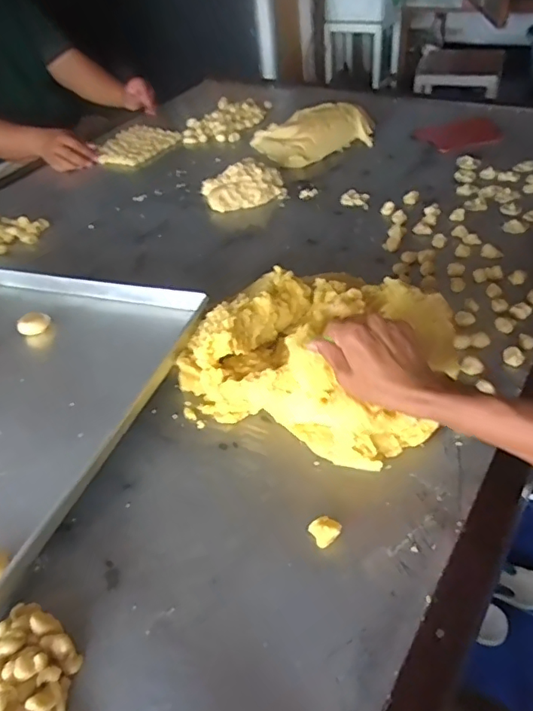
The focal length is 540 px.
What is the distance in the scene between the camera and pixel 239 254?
2.932 feet

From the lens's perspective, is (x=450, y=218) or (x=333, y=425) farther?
(x=450, y=218)

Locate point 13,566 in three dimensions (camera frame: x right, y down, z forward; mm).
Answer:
(-227, 189, 486)

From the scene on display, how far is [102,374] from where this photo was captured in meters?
0.712

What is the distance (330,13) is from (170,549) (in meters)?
2.709

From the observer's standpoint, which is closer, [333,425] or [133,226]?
[333,425]

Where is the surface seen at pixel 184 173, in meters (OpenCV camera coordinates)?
(-0.167, -0.371, 1.105)

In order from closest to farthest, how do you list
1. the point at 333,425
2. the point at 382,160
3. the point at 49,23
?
the point at 333,425 < the point at 382,160 < the point at 49,23

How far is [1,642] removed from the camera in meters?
0.448

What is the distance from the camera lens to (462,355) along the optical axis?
0.649 m

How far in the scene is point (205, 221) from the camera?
0.964 m

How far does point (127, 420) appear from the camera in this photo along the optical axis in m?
0.590

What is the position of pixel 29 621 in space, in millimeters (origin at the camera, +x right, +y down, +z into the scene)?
(-202, 227, 461)

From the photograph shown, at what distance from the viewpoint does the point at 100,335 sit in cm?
74.7

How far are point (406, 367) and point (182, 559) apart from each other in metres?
0.274

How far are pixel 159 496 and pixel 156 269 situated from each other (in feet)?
1.401

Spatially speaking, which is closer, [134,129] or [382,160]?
[382,160]

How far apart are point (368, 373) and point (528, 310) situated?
33.2 centimetres

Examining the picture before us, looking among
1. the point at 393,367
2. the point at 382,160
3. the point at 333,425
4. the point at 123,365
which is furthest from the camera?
the point at 382,160

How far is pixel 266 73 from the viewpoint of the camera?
2356mm

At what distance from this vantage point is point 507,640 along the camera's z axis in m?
1.000

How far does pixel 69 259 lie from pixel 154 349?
29.1cm

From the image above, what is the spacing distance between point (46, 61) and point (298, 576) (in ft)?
5.070
